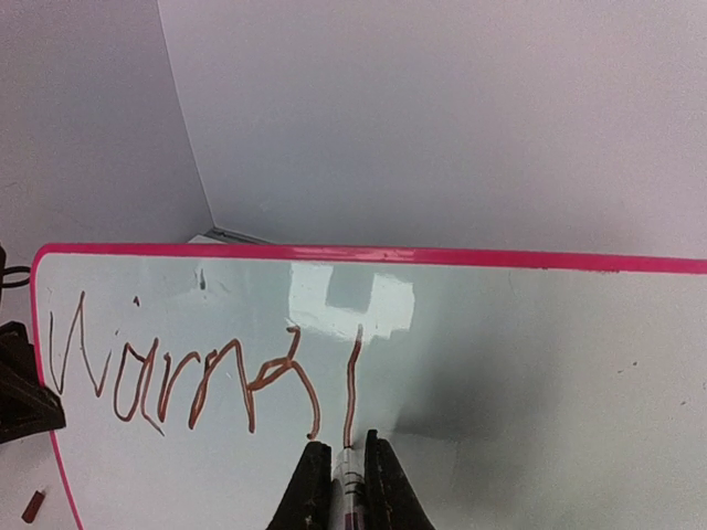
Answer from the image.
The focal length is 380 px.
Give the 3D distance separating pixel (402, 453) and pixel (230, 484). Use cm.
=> 8.4
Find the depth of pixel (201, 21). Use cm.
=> 47.2
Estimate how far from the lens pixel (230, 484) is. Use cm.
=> 15.3
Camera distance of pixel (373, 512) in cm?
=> 6.6
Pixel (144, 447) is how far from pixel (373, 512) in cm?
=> 15.7
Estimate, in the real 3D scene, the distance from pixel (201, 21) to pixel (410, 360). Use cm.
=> 58.5
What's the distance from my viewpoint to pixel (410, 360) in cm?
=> 13.2
